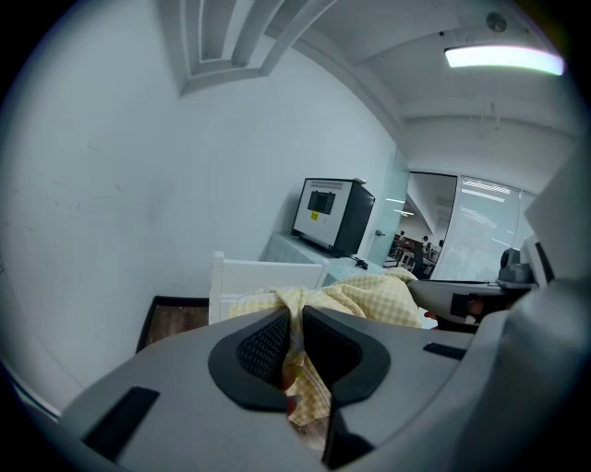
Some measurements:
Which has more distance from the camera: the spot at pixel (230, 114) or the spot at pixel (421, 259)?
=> My answer is the spot at pixel (421, 259).
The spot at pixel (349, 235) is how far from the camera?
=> About 871 mm from the camera.
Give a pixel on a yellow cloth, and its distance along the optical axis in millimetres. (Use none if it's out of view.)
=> (355, 298), 119 mm
